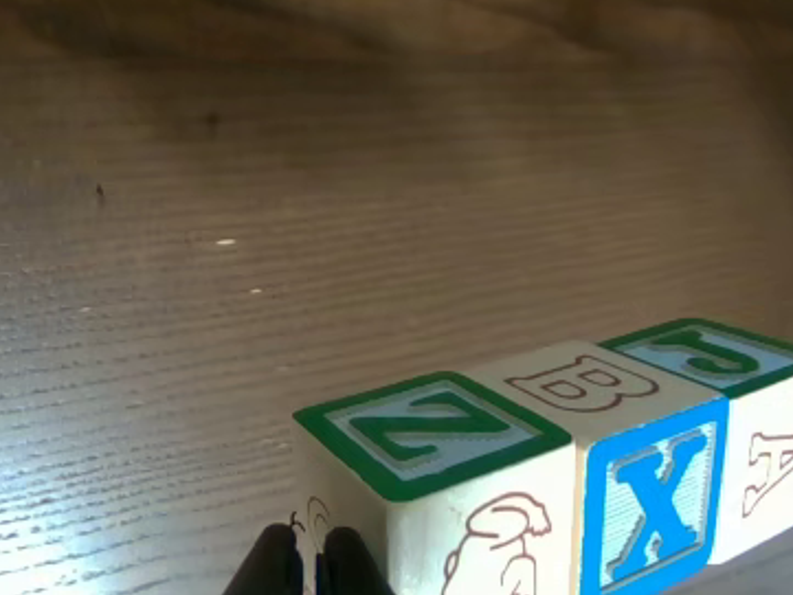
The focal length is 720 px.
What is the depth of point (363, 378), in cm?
23.9
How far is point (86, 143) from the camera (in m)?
0.188
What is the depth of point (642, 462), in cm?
9.9
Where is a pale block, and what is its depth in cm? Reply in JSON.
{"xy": [642, 418], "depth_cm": 9.9}
